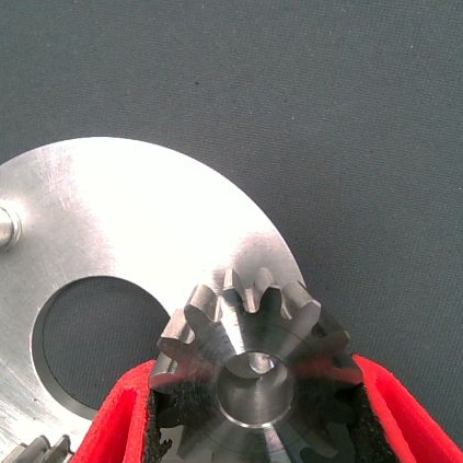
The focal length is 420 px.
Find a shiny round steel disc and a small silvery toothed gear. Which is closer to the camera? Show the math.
Shiny round steel disc: at (122, 208), depth ≈ 13.4 cm
Small silvery toothed gear: at (239, 355), depth ≈ 8.1 cm
Depths: 8.1 < 13.4
Closer to the camera: small silvery toothed gear
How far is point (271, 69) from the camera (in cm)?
13.2
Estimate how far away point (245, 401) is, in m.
0.084
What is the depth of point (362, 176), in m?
0.133
